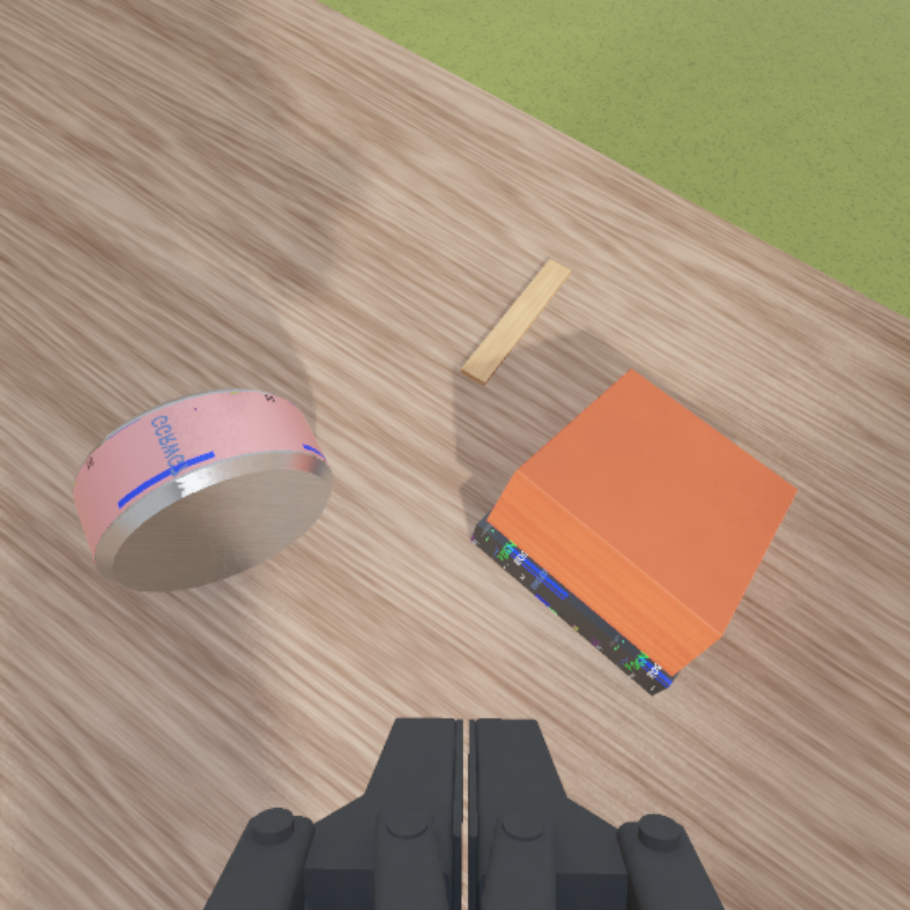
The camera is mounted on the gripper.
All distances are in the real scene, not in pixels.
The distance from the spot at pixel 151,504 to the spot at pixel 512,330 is 8.3 inches.
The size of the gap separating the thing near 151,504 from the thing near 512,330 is 3.9 inches.
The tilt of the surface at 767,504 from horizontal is 16 degrees.
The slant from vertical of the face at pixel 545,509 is 17 degrees.
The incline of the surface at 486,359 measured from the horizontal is 1 degree.
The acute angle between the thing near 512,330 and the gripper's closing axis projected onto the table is 59 degrees.
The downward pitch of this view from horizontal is 59 degrees.
